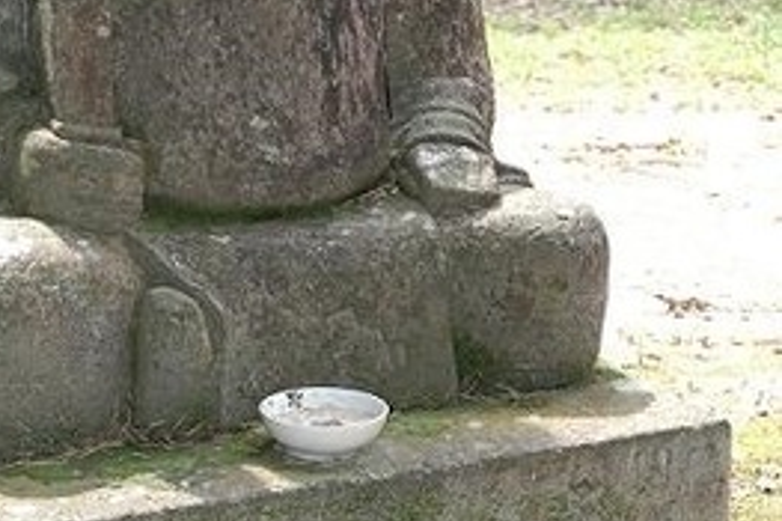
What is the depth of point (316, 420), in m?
3.057
